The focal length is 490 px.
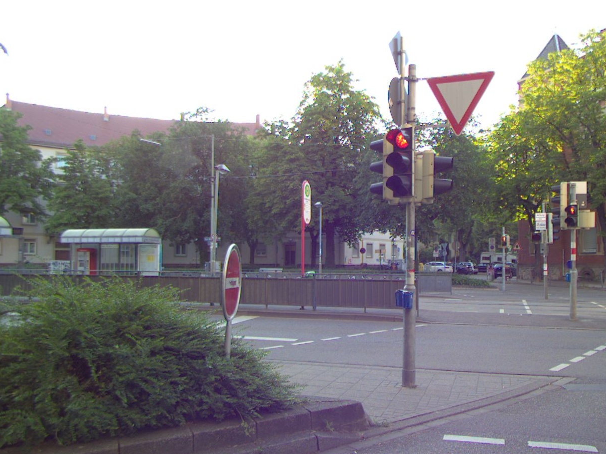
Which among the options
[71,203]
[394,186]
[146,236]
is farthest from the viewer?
[71,203]

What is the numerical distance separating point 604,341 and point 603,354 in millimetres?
1289

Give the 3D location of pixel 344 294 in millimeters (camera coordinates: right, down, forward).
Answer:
(1128, 1722, 13015)

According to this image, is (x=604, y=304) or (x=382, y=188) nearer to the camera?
(x=382, y=188)

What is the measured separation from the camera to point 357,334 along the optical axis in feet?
31.7

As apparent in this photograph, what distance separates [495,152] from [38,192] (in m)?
46.9

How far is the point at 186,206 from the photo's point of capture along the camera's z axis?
39.3 m

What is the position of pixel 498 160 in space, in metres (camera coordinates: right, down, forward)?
(15.88, -5.23, 38.99)

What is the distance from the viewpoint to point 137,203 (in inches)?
1569

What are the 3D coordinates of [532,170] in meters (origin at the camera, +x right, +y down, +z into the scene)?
(15.07, -3.59, 31.30)

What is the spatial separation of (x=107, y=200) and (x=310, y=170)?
1935cm

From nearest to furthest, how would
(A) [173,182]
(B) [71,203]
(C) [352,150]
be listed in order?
(C) [352,150], (A) [173,182], (B) [71,203]

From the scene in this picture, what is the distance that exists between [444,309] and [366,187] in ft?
26.2

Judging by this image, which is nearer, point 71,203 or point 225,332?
point 225,332

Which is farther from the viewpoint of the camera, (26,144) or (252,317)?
(26,144)

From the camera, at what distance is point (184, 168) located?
134 ft

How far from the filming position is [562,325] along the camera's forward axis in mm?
10337

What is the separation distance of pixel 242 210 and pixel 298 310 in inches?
1165

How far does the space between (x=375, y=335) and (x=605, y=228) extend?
90.8 feet

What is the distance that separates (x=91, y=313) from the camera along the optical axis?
13.4 feet

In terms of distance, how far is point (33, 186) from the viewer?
48.3m

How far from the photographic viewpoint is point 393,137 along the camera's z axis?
601cm

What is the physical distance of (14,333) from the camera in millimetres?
4275
